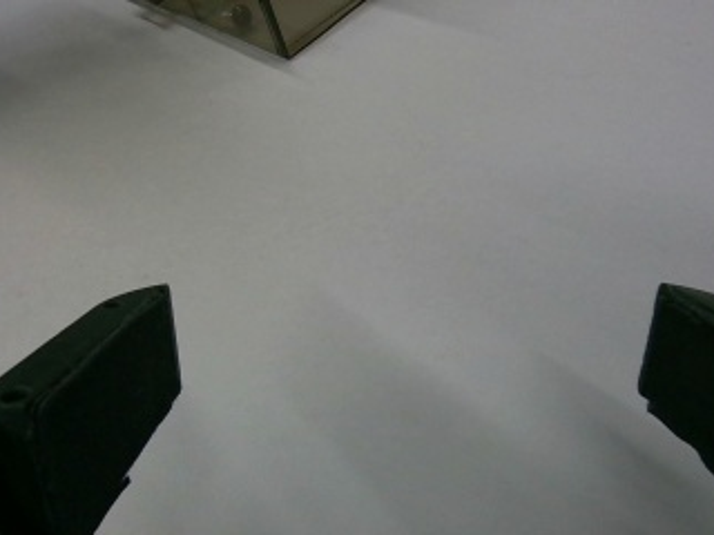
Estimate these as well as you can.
| depth reading for pixel x=222, y=137 | 20cm |
| farther from lens, pixel x=117, y=377 or pixel x=697, y=462 | pixel x=697, y=462 |
| distance from camera to pixel x=516, y=373 | 12cm |
| pixel x=712, y=275 distance from lens | 13cm |
| Distance (pixel x=697, y=462, pixel x=222, y=137) | 19cm |
| pixel x=206, y=103 distance to camera | 22cm |
| viewer distance to pixel x=648, y=290 | 13cm |
